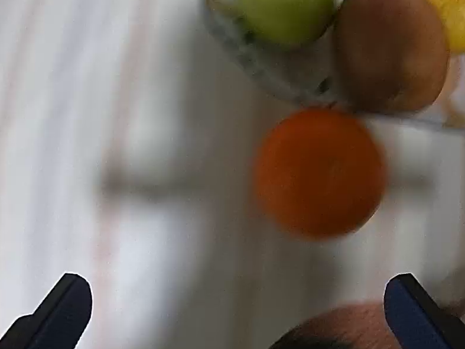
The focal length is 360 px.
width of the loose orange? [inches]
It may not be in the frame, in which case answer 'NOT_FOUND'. 2.4 inches.
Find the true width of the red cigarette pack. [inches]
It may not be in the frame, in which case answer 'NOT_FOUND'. NOT_FOUND
